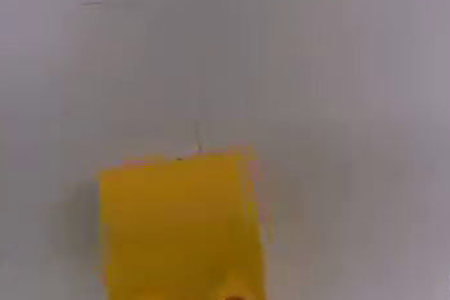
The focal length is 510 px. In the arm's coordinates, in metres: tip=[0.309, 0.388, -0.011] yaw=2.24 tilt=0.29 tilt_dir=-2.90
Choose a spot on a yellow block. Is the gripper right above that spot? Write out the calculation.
Yellow block: pixel (187, 248)
Going straight down, the gripper lands at: (211, 270)
Offset right in the picture ≈ -0.003 m
Offset up in the picture ≈ 0.005 m
Picture right, in the arm's axes = (cos(yaw), sin(yaw)) = (cos(2.24), sin(2.24)) = (-0.620, 0.784)
Picture up, in the arm's axes = (-sin(yaw), cos(yaw)) = (-0.784, -0.620)
Move = offset right × picture right + offset up × picture up = -0.003 × (-0.620, 0.784) + 0.005 × (-0.784, -0.620) = (-0.002, -0.005) m
Goal = tip + move = (0.309, 0.388) + (-0.002, -0.005) = (0.307, 0.383) m
Distance to move = √((-0.002)² + (-0.005)²) = 0.005 m
Lined up (within 0.02 m)? 0.005 < 0.02, so yes
